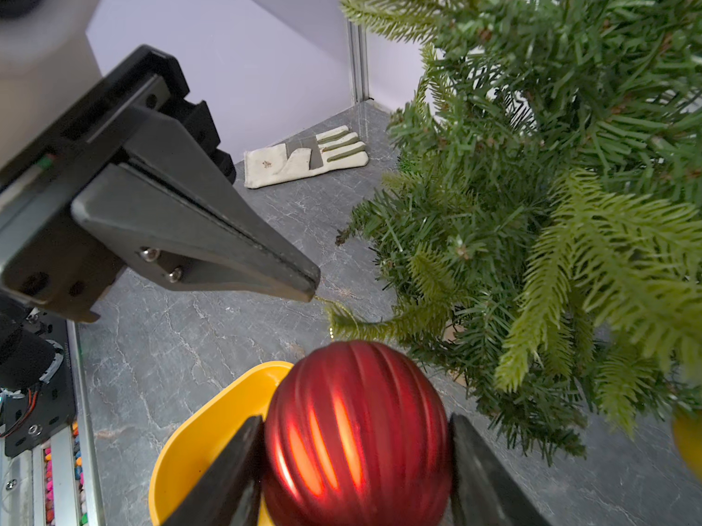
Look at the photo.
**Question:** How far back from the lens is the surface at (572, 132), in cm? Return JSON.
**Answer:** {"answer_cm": 14.7}

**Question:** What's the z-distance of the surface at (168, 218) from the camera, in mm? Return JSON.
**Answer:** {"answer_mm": 101}

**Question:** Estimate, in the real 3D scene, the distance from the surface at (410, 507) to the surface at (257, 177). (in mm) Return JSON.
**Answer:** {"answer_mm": 645}

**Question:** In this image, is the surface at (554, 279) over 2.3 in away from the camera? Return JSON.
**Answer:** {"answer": true}

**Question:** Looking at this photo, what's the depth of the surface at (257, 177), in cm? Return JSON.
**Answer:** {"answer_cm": 64.3}

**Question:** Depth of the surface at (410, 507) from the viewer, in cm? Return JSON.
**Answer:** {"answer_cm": 7.1}

